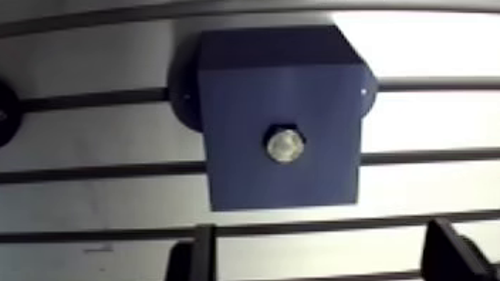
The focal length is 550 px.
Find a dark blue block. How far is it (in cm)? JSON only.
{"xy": [284, 77], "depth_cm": 23.9}
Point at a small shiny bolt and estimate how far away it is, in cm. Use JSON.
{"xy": [284, 139], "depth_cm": 25.1}
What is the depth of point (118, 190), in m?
0.352
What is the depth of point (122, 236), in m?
0.374
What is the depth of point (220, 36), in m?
0.287
